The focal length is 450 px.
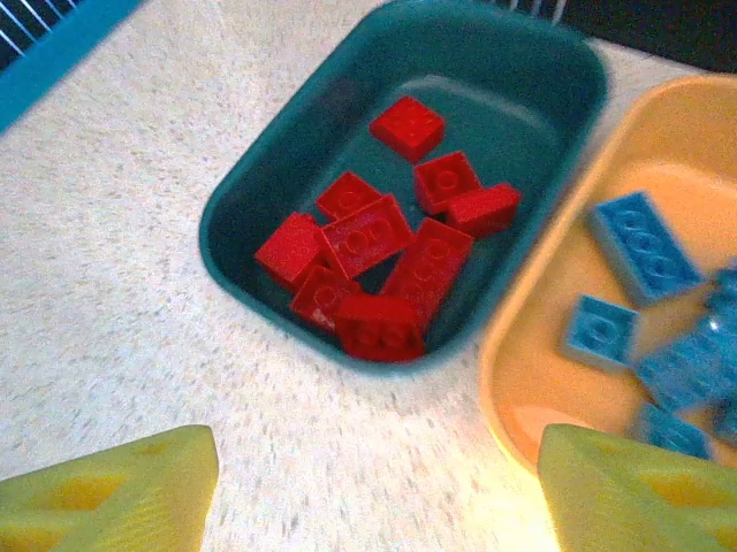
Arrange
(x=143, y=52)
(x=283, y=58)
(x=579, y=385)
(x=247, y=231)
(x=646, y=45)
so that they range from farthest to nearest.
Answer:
(x=143, y=52) → (x=283, y=58) → (x=646, y=45) → (x=247, y=231) → (x=579, y=385)

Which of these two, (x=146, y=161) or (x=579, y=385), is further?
(x=146, y=161)

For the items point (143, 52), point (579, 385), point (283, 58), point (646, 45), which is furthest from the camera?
point (143, 52)

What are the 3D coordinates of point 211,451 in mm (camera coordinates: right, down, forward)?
(-32, 35, 91)

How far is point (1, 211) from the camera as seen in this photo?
0.357 meters

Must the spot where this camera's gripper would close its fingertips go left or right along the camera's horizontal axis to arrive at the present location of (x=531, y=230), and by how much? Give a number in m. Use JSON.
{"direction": "right", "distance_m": 0.078}

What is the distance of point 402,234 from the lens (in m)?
0.263

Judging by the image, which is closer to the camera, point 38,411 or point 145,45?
point 38,411

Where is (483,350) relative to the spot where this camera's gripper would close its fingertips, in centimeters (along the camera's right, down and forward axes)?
(4.9, -0.3, 10.9)

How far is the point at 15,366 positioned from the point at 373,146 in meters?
0.290

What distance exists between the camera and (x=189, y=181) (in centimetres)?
34.5

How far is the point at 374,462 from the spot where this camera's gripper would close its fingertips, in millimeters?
171

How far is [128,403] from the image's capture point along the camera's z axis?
0.925 feet

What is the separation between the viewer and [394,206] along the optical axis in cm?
26.1

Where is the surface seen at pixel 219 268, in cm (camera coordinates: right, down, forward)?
(-8.0, -0.6, 24.0)

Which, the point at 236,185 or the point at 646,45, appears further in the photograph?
the point at 646,45

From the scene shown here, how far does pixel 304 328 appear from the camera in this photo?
0.278 m

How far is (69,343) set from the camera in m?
0.303

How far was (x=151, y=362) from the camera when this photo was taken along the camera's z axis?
11.43 inches

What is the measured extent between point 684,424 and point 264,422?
225 mm

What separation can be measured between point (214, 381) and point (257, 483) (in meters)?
0.067

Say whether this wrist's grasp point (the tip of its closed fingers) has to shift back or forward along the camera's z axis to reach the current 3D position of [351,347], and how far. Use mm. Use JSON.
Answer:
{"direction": "forward", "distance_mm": 153}

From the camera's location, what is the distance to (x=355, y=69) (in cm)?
30.1

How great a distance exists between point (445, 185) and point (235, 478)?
0.214 meters

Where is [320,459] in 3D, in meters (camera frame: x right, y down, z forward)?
(-0.028, 0.102, 0.255)

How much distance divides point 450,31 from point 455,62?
23 millimetres

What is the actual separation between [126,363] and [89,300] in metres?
0.060
